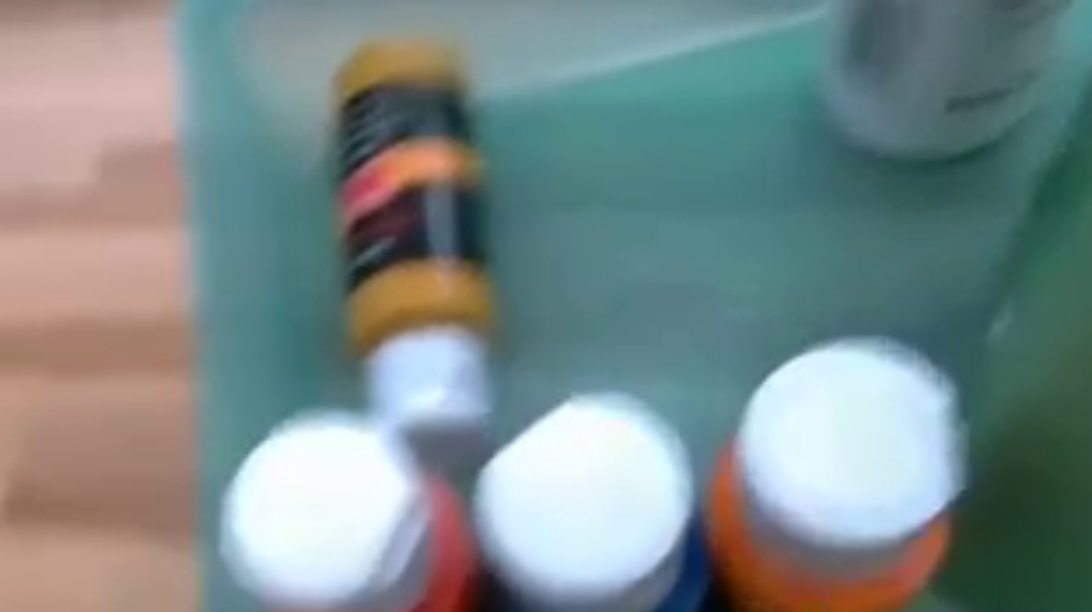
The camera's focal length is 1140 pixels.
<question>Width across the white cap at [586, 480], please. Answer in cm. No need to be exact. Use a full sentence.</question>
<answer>In reality, the white cap at [586, 480] is 3 cm wide.</answer>
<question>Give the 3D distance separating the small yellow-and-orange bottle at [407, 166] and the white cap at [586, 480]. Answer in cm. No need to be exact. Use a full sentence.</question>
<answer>A straight line from the small yellow-and-orange bottle at [407, 166] to the white cap at [586, 480] would be 13 cm long.</answer>
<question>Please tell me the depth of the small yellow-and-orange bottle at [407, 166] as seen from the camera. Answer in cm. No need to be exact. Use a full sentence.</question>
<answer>The small yellow-and-orange bottle at [407, 166] lies at roughly 25 cm from the camera.</answer>
